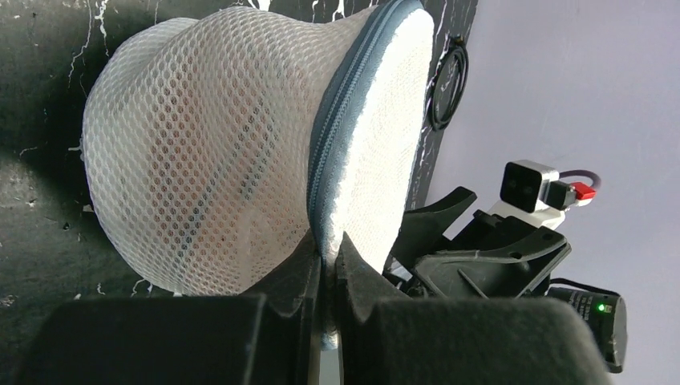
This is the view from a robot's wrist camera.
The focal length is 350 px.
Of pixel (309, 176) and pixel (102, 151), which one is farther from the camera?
Pixel (102, 151).

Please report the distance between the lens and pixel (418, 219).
319 millimeters.

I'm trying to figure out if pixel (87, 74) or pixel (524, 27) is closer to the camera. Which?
Pixel (87, 74).

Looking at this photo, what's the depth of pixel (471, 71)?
676 millimeters.

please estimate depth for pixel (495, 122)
661 millimeters.

